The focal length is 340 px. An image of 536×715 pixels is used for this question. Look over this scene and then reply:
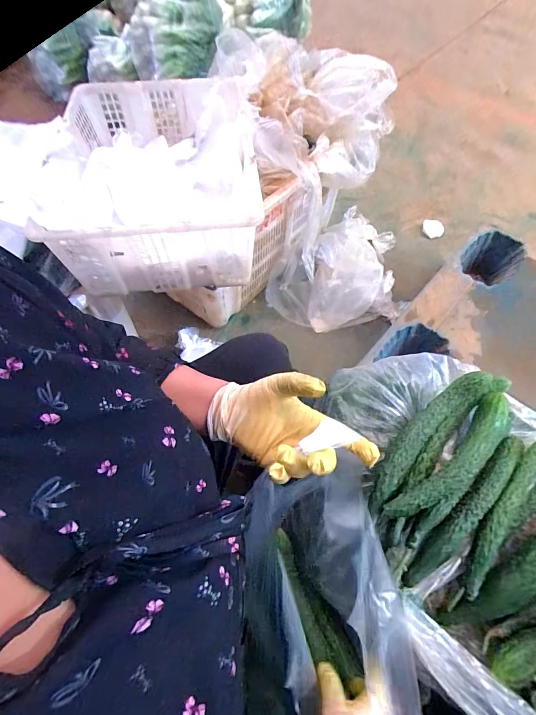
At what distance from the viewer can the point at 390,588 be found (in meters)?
0.402

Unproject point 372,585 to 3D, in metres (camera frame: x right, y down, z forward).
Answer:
(0.121, 0.264, 0.398)

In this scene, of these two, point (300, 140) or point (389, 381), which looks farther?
point (300, 140)

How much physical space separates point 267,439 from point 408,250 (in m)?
1.086

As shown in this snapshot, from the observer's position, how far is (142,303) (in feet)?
3.596

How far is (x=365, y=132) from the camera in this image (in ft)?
2.797

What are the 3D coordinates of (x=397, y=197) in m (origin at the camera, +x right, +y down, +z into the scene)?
(0.505, -0.623, 1.341)

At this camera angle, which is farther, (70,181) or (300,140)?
(300,140)

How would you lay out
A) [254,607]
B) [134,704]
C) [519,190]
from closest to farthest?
[134,704] < [254,607] < [519,190]

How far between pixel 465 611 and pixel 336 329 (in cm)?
72.5

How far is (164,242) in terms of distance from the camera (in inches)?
20.76

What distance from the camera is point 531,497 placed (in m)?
0.484

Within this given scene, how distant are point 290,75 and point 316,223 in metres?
0.355

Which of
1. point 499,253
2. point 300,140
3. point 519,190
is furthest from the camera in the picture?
point 519,190

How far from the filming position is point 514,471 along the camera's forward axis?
0.483m

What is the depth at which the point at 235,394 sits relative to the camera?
0.374 m

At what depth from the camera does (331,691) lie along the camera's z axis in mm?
398

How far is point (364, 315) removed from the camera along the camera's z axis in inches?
40.50

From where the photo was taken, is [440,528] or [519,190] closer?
[440,528]

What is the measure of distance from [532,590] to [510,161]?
157.8 cm

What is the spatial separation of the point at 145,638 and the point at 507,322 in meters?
1.002

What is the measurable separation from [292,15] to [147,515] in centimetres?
166.6

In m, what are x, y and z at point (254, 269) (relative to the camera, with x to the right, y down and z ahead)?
(-0.036, -0.238, 0.932)
